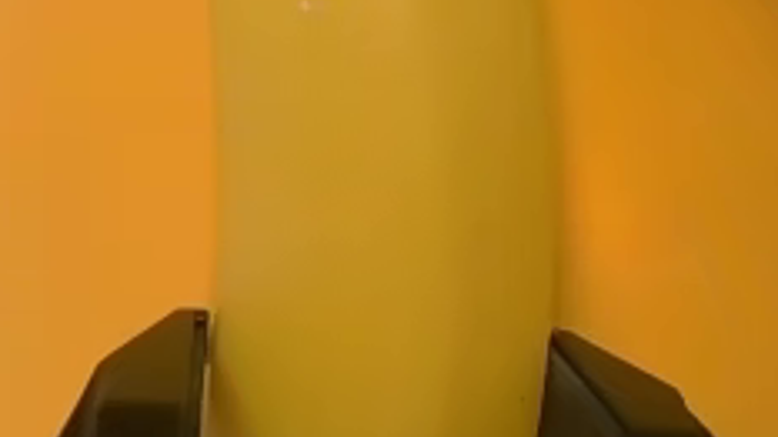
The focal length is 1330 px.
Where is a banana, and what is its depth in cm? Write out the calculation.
Position in the image: (365, 131)
Endpoints: (216, 233), (564, 241)
Span in the image = √((564 - 216)² + (241 - 233)²) = 348 px
Physical span ≈ 3.1 cm
Distance from the camera = focal length × physical span / span in the image = 1330 × 3.1 / 348 = 11.8 cm
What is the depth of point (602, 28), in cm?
12.8
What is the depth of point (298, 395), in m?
0.12
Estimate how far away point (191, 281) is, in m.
0.15
